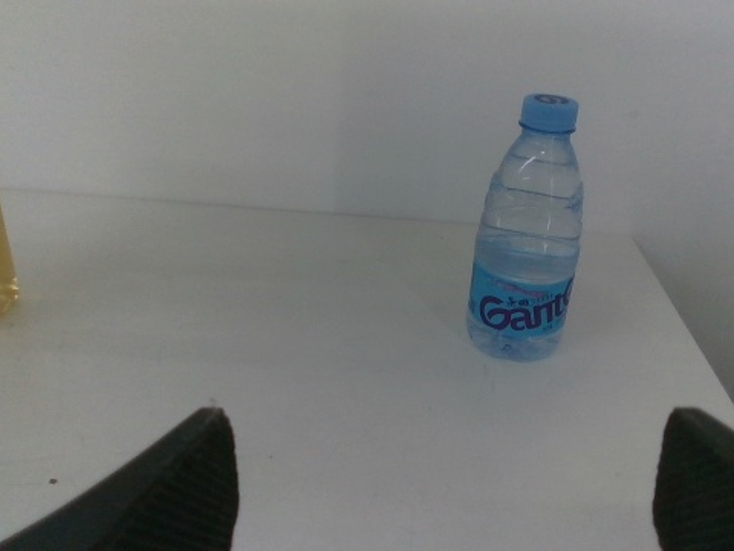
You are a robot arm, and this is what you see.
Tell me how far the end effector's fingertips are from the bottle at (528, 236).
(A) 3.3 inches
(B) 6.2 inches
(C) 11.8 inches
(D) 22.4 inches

C

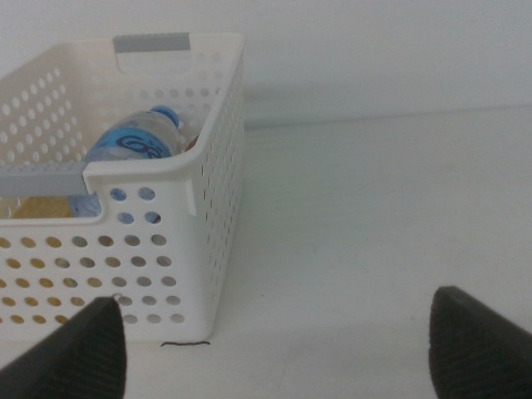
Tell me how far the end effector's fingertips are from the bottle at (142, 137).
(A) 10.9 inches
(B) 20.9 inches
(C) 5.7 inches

A

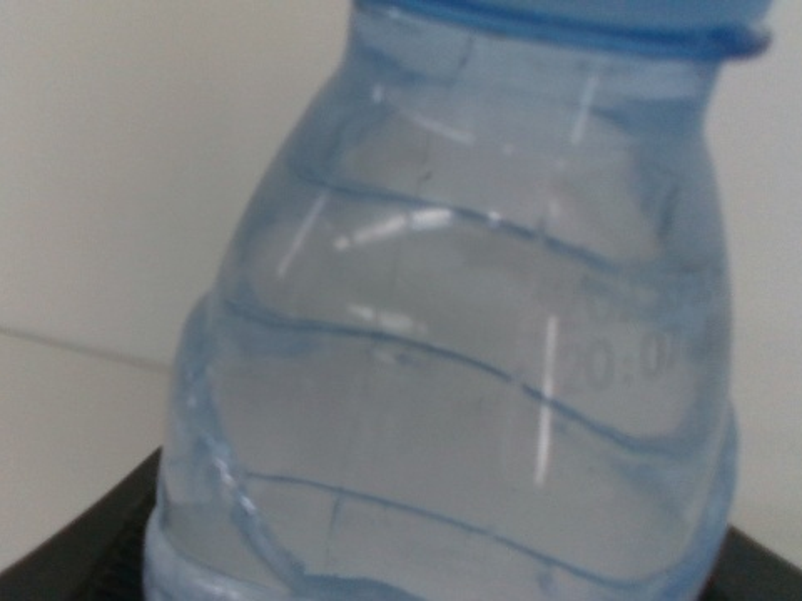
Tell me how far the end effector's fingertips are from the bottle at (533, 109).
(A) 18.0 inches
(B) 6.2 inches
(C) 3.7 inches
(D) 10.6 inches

D

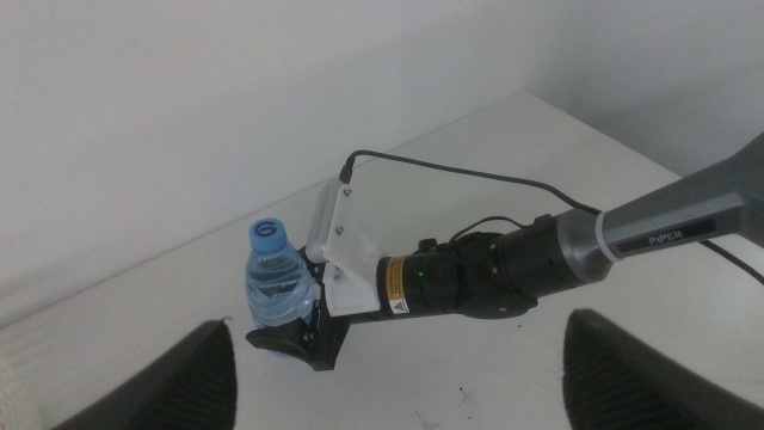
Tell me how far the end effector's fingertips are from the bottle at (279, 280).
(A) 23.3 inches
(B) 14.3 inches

B

